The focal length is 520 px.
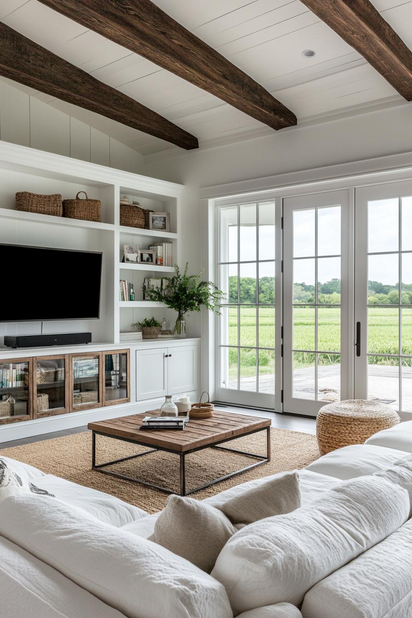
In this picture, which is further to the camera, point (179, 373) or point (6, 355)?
point (179, 373)

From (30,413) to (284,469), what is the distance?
7.29 feet

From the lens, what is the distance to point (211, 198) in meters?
5.75

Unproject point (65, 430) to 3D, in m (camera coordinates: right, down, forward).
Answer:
(-1.28, 1.10, 4.70)

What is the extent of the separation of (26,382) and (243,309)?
7.78 ft

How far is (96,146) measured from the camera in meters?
5.71

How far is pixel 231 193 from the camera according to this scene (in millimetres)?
5496

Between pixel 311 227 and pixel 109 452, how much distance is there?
2.82 m

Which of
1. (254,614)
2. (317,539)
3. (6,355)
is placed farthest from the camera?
(6,355)

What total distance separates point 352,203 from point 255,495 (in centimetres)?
392

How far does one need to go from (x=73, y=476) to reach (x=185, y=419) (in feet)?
2.68

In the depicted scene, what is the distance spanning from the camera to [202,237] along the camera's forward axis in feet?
19.1

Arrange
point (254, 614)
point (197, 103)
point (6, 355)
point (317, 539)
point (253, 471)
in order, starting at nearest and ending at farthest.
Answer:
point (254, 614), point (317, 539), point (253, 471), point (6, 355), point (197, 103)

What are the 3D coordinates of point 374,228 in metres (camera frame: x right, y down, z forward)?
(1.52, -0.72, 4.65)

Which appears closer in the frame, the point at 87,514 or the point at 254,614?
the point at 254,614

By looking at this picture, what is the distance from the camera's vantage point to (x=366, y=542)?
1.14 meters

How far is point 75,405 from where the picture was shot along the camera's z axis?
4.74 m

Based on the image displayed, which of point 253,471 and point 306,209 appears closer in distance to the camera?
point 253,471

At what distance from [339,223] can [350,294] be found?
0.68 m

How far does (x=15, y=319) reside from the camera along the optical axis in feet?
14.9

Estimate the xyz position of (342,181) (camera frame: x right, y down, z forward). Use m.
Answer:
(1.26, -1.18, 4.79)

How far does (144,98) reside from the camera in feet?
16.7

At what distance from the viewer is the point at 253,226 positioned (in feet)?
18.1
